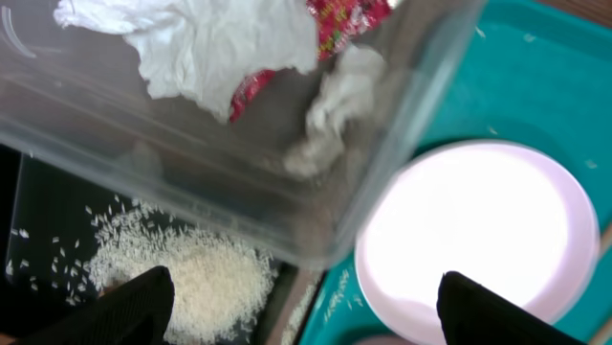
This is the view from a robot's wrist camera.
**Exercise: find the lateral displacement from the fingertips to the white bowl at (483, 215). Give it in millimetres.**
Right 148 mm.

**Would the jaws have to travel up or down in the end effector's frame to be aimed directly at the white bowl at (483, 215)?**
Down.

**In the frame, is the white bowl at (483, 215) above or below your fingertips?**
Above.

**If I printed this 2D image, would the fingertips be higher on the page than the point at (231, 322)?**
Yes.

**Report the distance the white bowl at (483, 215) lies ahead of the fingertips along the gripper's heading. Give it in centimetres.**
Around 14.7 cm.

